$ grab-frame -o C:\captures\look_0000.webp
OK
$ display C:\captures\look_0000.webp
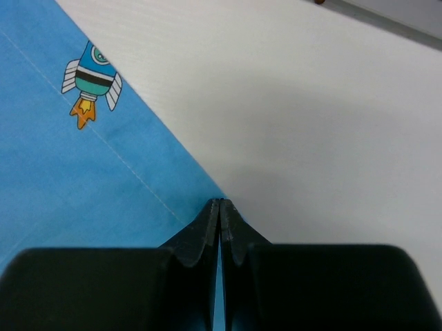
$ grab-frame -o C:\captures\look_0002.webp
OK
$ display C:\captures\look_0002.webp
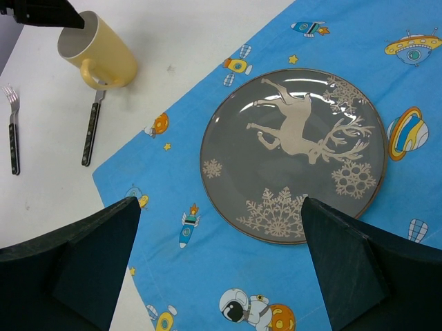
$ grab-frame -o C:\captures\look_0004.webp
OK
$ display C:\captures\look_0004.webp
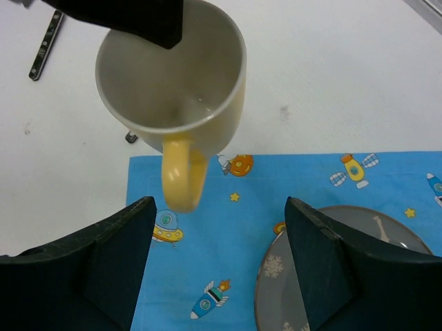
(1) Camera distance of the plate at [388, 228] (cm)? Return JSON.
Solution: {"value_cm": 30.9}
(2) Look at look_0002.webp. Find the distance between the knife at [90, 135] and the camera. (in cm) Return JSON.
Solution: {"value_cm": 46.0}
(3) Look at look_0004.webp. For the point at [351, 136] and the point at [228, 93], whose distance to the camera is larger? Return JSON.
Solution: {"value": "point at [351, 136]"}
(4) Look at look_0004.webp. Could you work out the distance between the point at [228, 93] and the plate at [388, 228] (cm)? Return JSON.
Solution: {"value_cm": 25.4}
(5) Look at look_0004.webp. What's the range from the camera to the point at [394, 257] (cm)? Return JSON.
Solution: {"value_cm": 6.4}
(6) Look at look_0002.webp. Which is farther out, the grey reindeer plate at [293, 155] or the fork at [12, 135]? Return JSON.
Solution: {"value": "fork"}
